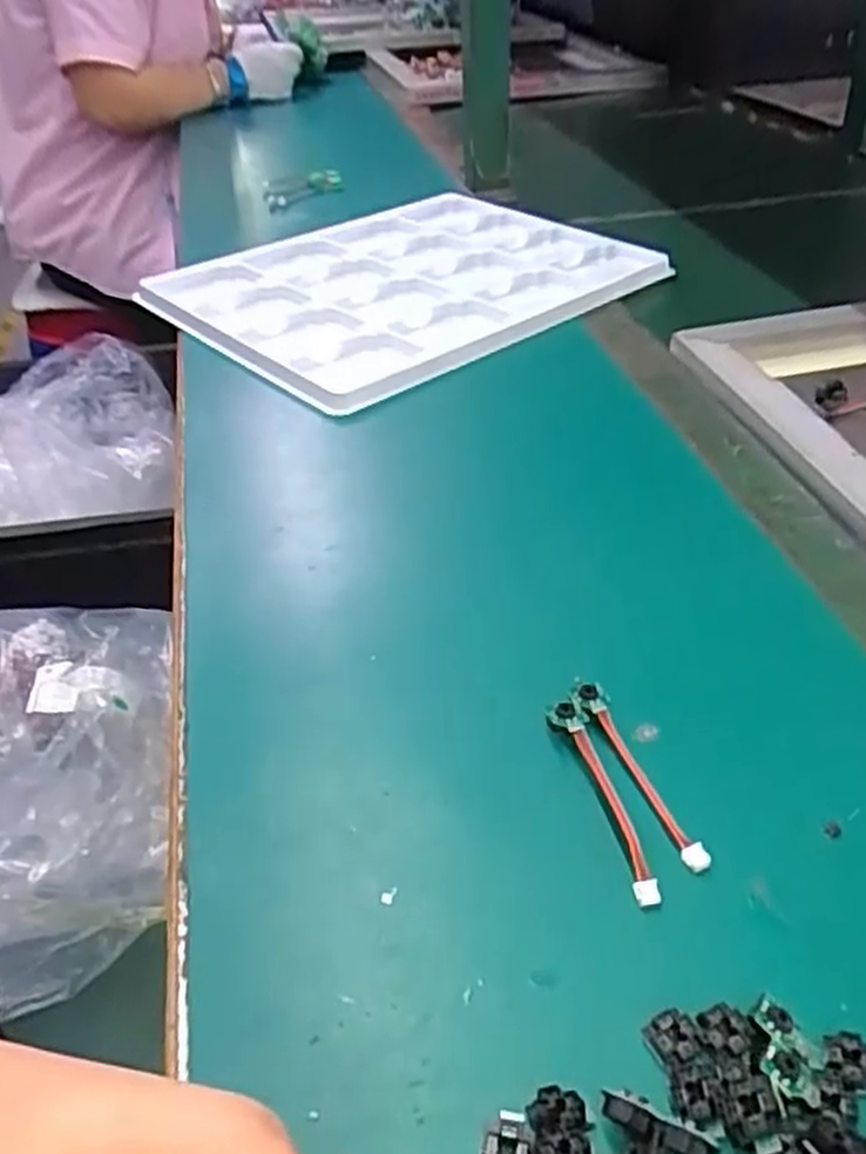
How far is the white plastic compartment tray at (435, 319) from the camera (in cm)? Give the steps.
Edges: (134, 299), (672, 269)
Real size ≈ 45.9 cm
Apparent size = √((672 - 134)² + (299 - 269)²) = 539 px
Focal length ≈ 900 px
Depth = focal length × real size / apparent size = 900 × 45.9 / 539 = 76.6 cm
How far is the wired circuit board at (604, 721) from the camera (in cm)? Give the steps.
Edges: (580, 683), (705, 871)
Real size ≈ 8.9 cm
Apparent size = √((705 - 580)² + (871 - 683)²) = 226 px
Depth = focal length × real size / apparent size = 900 × 8.9 / 226 = 35.4 cm
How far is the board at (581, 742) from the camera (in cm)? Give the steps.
Edges: (556, 703), (658, 907)
Real size ≈ 8.7 cm
Apparent size = √((658 - 556)² + (907 - 703)²) = 228 px
Depth = focal length × real size / apparent size = 900 × 8.7 / 228 = 34.3 cm
